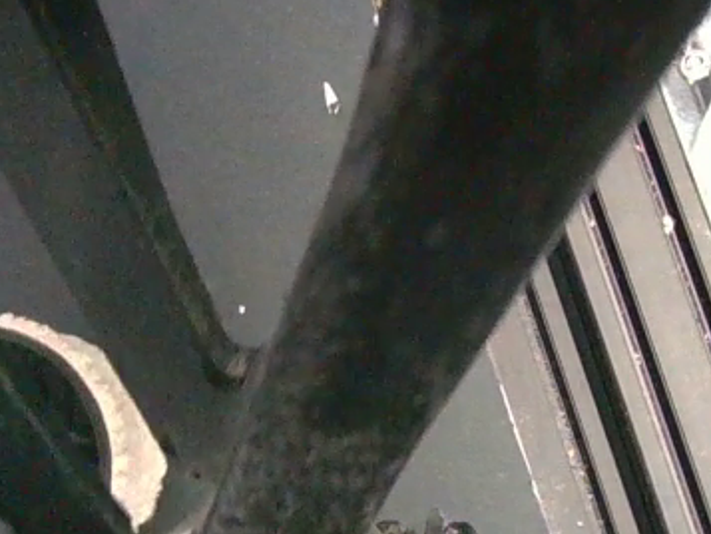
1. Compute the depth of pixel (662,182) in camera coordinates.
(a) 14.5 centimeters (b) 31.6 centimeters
b
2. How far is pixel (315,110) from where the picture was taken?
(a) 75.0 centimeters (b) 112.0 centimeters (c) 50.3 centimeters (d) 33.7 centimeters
d
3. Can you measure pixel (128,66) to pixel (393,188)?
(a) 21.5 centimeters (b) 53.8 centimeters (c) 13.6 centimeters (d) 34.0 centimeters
d
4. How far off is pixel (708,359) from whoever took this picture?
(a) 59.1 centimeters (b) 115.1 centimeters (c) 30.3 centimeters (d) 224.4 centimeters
c
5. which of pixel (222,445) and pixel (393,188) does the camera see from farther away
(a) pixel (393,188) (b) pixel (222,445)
b
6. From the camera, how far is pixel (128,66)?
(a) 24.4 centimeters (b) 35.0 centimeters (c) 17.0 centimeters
b
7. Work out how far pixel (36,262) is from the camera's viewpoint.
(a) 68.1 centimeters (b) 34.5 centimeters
b
